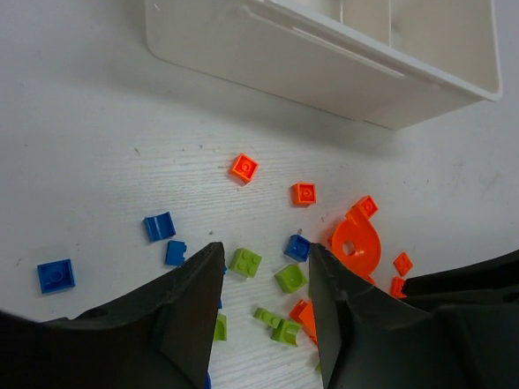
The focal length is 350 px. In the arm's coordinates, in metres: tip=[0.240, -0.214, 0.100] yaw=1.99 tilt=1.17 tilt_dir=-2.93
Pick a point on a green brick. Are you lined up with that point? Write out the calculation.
Green brick: pixel (245, 262)
Going straight down, the gripper lands at: (212, 266)
Error right in the image ≈ 0.020 m
Error up in the image ≈ 0.003 m
Image right, in the arm's axes = (cos(yaw), sin(yaw)) = (cos(1.99), sin(1.99)) = (-0.407, 0.913)
Image up, in the arm's axes = (-sin(yaw), cos(yaw)) = (-0.913, -0.407)
Move = error right · image right + error up · image up = 0.020 · (-0.407, 0.913) + 0.003 · (-0.913, -0.407) = (-0.011, 0.017) m
New position = tip + move = (0.240, -0.214) + (-0.011, 0.017) = (0.229, -0.197) m
Distance to move = √((-0.011)² + 0.017²) = 0.02025 m
Lined up (within 0.02 m)? 0.02025 ≥ 0.02, so no
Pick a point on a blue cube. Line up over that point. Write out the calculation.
Blue cube: pixel (298, 246)
Going straight down, the gripper lands at: (212, 266)
Error right in the image ≈ 0.062 m
Error up in the image ≈ 0.016 m
Image right, in the arm's axes = (cos(yaw), sin(yaw)) = (cos(1.99), sin(1.99)) = (-0.407, 0.913)
Image up, in the arm's axes = (-sin(yaw), cos(yaw)) = (-0.913, -0.407)
Move = error right · image right + error up · image up = 0.062 · (-0.407, 0.913) + 0.016 · (-0.913, -0.407) = (-0.040, 0.050) m
New position = tip + move = (0.240, -0.214) + (-0.040, 0.050) = (0.200, -0.164) m
Distance to move = √((-0.040)² + 0.050²) = 0.064 m
Lined up to begin with (within 0.02 m)? 0.064 ≥ 0.02, so no
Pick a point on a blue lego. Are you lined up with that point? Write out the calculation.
Blue lego: pixel (56, 275)
Going straight down, the gripper lands at: (212, 266)
Error right in the image ≈ -0.090 m
Error up in the image ≈ -0.008 m
Image right, in the arm's axes = (cos(yaw), sin(yaw)) = (cos(1.99), sin(1.99)) = (-0.407, 0.913)
Image up, in the arm's axes = (-sin(yaw), cos(yaw)) = (-0.913, -0.407)
Move = error right · image right + error up · image up = -0.090 · (-0.407, 0.913) + (-0.008) · (-0.913, -0.407) = (0.044, -0.079) m
New position = tip + move = (0.240, -0.214) + (0.044, -0.079) = (0.284, -0.293) m
Distance to move = √(0.044² + (-0.079)²) = 0.090 m
Lined up (within 0.02 m)? 0.090 ≥ 0.02, so no
